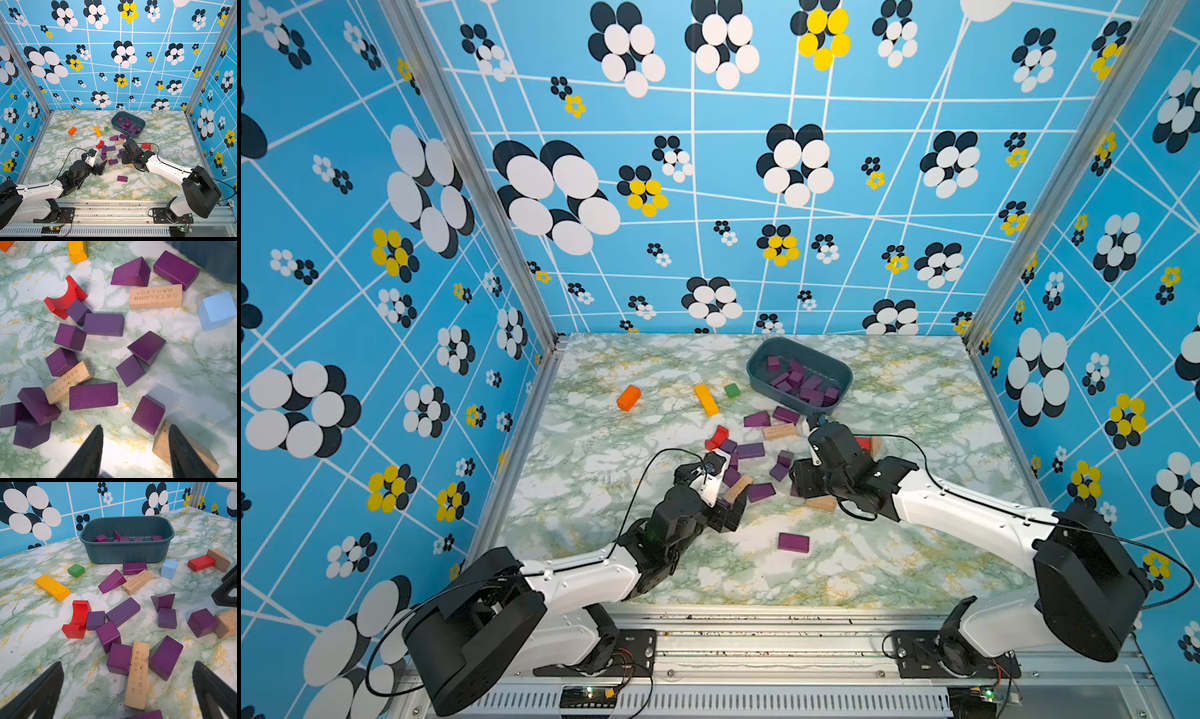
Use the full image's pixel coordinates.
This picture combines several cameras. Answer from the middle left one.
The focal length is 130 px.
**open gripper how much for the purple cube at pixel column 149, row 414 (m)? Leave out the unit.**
0.029

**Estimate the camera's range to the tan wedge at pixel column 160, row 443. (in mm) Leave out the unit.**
142

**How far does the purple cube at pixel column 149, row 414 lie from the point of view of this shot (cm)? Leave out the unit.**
15.0

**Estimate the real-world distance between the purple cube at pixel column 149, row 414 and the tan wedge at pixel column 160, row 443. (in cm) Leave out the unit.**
3.0

